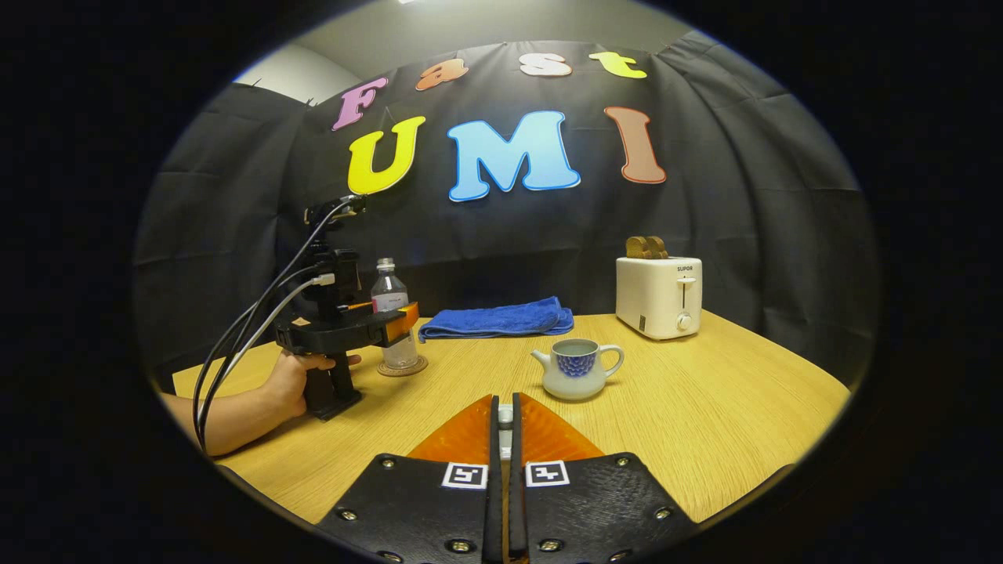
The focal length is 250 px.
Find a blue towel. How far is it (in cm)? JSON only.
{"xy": [537, 318], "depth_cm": 54.7}
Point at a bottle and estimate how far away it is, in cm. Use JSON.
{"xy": [388, 292], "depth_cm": 33.2}
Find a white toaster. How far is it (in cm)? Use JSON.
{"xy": [660, 283], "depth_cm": 37.3}
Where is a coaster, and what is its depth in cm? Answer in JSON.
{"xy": [385, 369], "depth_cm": 36.2}
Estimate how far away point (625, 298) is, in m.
0.51
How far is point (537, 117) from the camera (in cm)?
57.2
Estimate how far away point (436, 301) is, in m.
0.71
